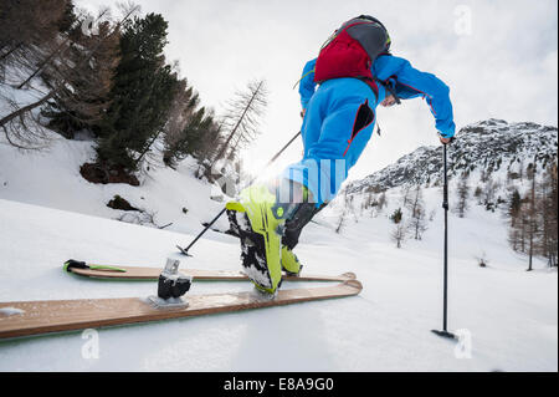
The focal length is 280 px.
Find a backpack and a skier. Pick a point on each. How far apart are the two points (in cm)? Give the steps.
Backpack: pixel (353, 51), depth ≈ 141.6 cm
Skier: pixel (328, 142), depth ≈ 126.2 cm
Difference in the image plane ≈ 51.7 cm
Depth difference = 141.6 − 126.2 = 15.4 cm
Total distance = √(difference in the image plane² + depth difference²) = √(51.7² + 15.4²) = 53.9 cm
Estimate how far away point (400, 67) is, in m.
1.573
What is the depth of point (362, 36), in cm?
145.1
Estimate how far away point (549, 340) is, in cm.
70.1
